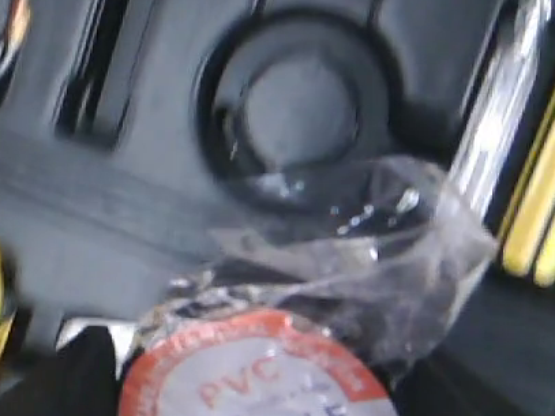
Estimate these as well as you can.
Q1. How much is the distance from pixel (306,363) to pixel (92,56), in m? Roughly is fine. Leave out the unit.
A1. 0.14

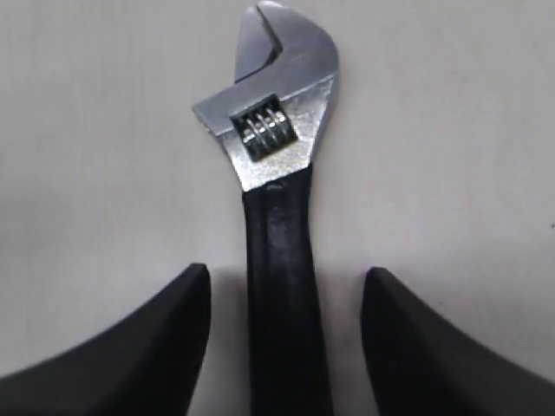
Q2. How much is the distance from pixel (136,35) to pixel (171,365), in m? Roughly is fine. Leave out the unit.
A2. 0.12

